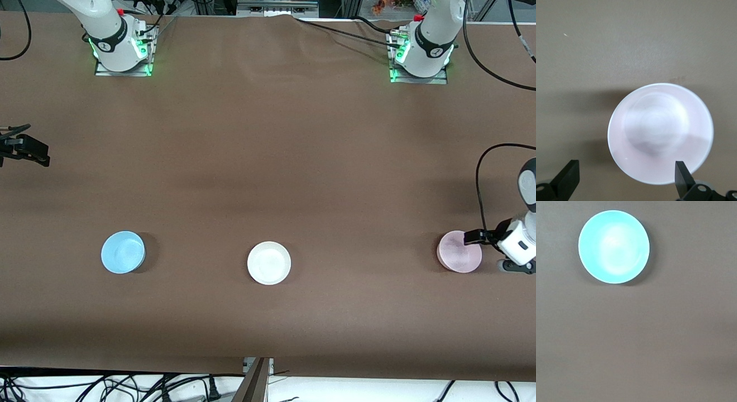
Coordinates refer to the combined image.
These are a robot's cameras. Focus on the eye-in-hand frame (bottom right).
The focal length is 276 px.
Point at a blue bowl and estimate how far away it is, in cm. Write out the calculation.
Pixel: (613, 248)
Edges: (614, 210), (614, 283)
Apparent size = 283 - 210 = 73 px
Real size ≈ 12.2 cm
Distance from the camera = focal length * real size / apparent size = 276 * 12.2 / 73 = 46.1 cm
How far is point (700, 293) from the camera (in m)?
0.52
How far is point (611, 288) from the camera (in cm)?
51.8
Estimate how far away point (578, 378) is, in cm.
55.0
